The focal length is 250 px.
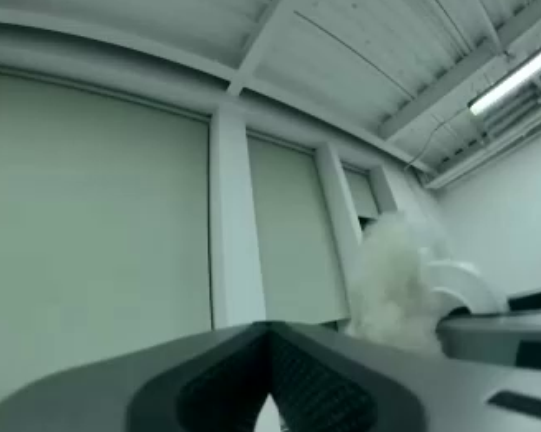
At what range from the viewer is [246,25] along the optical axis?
115.7 centimetres

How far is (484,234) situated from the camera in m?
2.208

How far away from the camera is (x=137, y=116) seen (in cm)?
124.4

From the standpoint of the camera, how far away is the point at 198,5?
40.23 inches

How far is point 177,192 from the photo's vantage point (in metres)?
1.236

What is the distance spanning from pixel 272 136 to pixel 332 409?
6.097ft

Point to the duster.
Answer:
(396, 269)

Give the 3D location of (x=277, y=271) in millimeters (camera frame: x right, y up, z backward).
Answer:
(41, -310, -1376)

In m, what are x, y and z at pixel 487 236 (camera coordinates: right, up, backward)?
(2.334, -0.251, -2.173)

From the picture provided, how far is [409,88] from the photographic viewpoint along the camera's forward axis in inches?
61.72

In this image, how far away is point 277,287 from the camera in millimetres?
1333

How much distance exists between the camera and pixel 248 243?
1.253m

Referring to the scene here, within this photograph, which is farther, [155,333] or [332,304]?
[332,304]

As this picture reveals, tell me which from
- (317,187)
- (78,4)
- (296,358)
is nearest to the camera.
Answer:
(296,358)

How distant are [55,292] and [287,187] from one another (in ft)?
4.621

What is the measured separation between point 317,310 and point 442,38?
1.895 m

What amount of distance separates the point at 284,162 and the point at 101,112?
121.1cm

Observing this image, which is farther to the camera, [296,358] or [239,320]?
[239,320]
